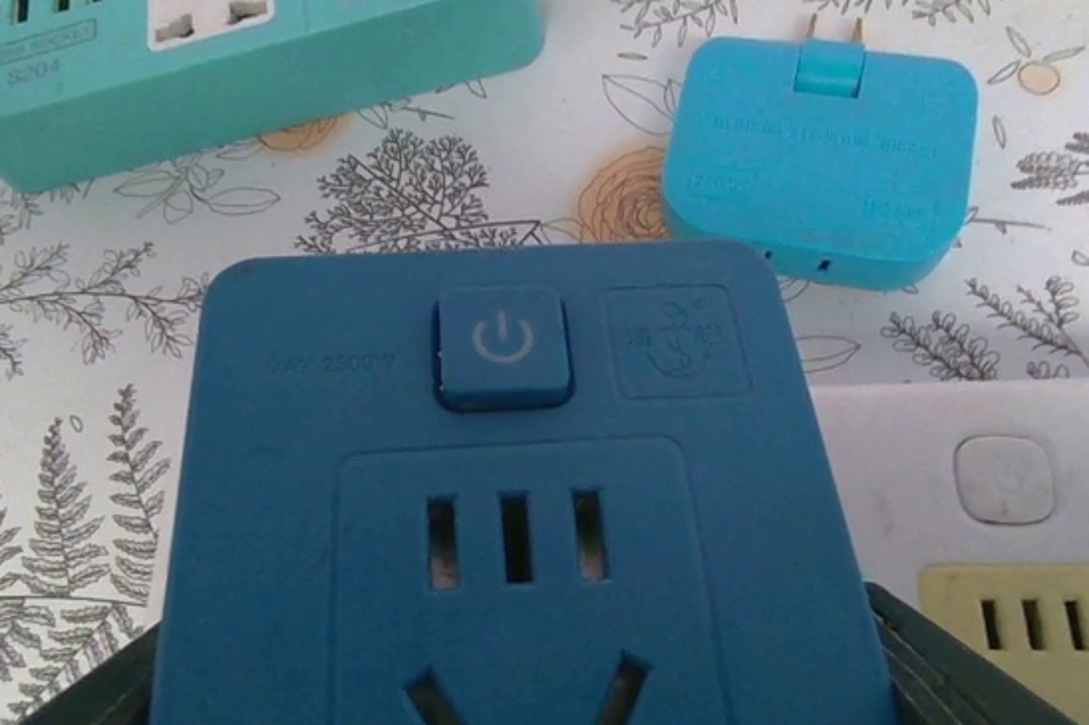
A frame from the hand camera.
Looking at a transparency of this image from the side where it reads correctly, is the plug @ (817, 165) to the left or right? right
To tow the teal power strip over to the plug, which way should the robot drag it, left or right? right
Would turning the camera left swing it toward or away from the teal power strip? toward
